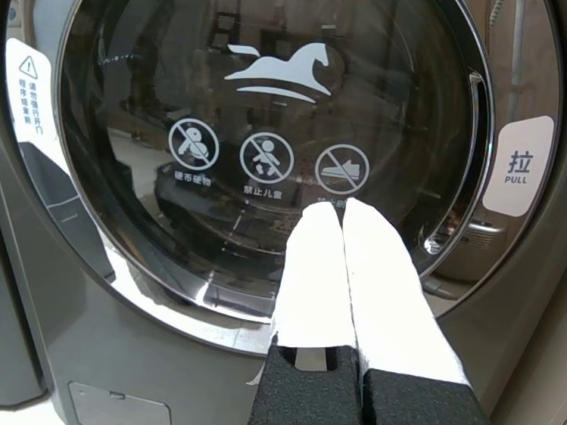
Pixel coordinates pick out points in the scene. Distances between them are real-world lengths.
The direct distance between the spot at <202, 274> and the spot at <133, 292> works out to 3.7 inches.
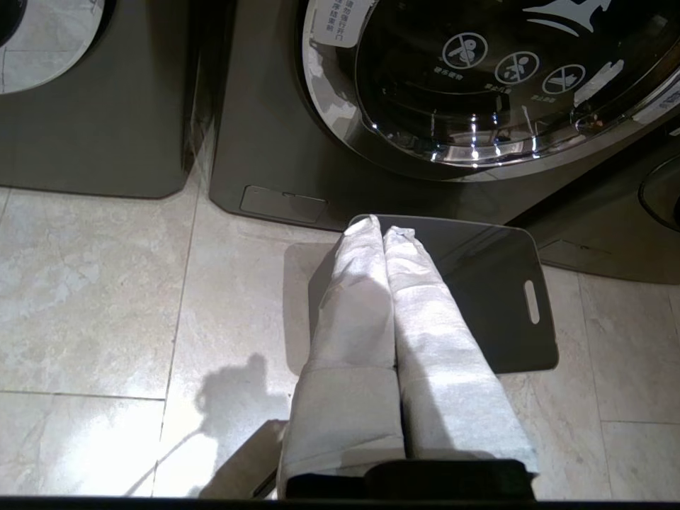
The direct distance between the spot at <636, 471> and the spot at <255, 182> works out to 44.7 inches.
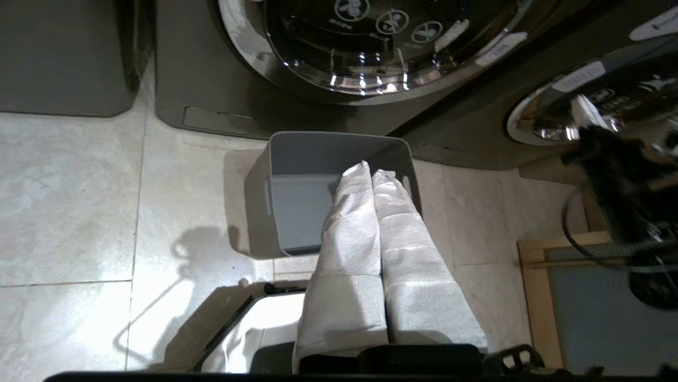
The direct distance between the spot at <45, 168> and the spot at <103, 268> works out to 10.2 inches.
